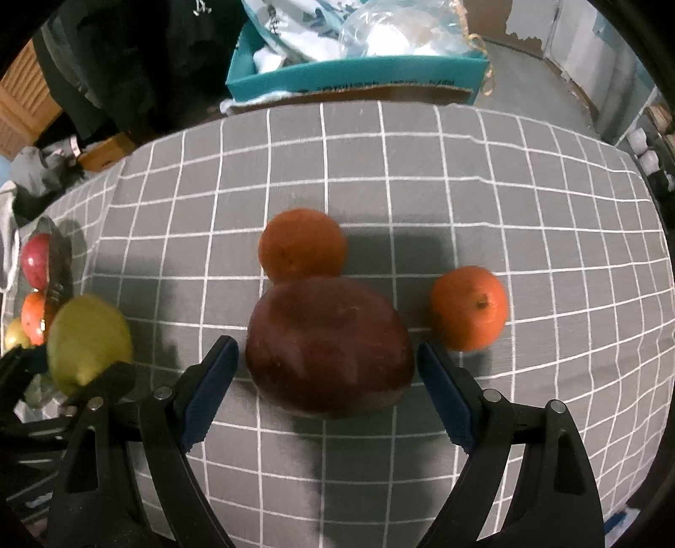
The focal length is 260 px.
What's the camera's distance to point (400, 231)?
6.1 in.

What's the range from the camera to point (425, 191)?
6.1 in.

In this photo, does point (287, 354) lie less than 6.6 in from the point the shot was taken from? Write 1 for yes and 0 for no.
1

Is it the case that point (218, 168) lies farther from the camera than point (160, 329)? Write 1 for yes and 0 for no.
1

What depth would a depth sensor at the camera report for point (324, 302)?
3.6 in.

